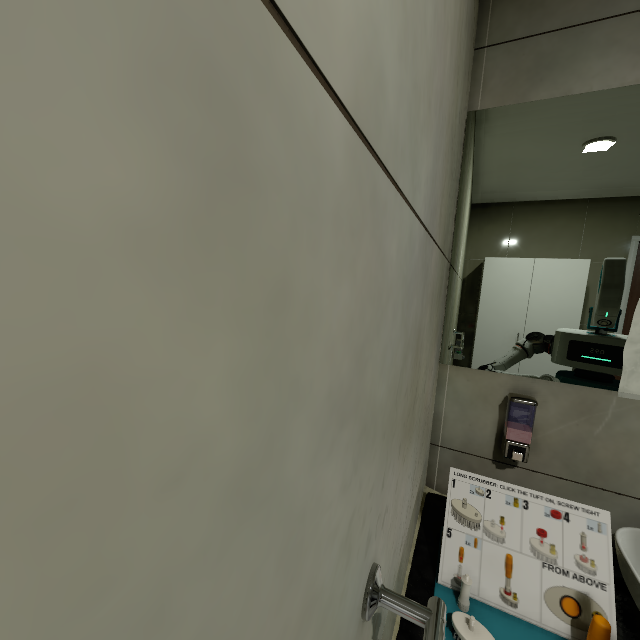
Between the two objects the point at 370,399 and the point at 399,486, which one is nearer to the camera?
the point at 370,399

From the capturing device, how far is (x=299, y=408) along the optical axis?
0.426 feet

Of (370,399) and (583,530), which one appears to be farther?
(583,530)

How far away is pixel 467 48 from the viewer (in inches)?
27.24

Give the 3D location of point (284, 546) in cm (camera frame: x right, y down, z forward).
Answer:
(-1.5, 9.7, 13.1)

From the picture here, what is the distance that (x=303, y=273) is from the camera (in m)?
0.120

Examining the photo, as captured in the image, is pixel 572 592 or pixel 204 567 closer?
pixel 204 567

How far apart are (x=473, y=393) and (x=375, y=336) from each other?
2.875 ft

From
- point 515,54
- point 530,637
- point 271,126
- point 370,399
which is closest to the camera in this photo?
point 271,126

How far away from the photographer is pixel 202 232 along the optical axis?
0.241 ft

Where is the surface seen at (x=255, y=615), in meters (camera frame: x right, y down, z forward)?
(-0.024, 0.111, 0.116)

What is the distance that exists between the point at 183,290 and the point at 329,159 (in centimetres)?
9.3

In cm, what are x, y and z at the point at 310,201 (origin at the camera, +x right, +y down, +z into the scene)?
(-0.4, -4.6, 11.9)

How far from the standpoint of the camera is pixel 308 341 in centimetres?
13.1

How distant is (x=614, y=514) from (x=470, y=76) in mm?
1286

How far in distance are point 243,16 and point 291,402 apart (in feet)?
0.391

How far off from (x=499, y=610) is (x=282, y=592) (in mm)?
833

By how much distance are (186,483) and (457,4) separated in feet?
2.207

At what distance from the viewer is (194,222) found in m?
0.071

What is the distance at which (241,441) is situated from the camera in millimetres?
96

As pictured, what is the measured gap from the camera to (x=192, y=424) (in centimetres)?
7.7

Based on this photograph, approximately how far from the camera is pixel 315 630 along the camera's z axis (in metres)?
0.180

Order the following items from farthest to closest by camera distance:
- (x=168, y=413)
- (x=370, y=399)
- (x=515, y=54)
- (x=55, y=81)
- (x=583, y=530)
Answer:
(x=515, y=54) → (x=583, y=530) → (x=370, y=399) → (x=168, y=413) → (x=55, y=81)
